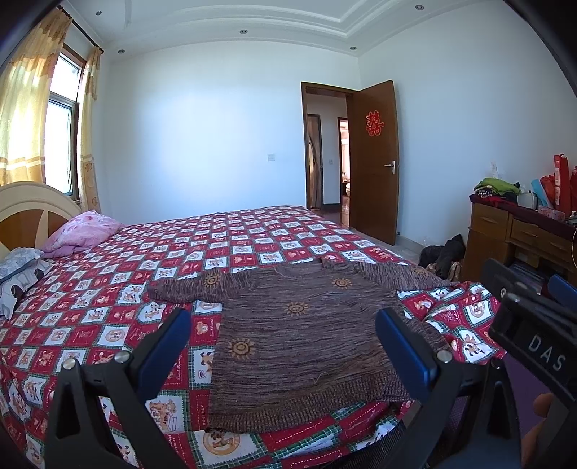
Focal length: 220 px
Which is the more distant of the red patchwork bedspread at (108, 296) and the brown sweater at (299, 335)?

The red patchwork bedspread

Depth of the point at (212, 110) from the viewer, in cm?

213.8cm

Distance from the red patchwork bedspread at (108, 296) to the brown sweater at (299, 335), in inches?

22.7in

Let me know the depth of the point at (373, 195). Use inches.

103.5in

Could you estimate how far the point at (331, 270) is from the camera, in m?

0.628m

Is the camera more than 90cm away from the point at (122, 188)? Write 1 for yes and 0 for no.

1

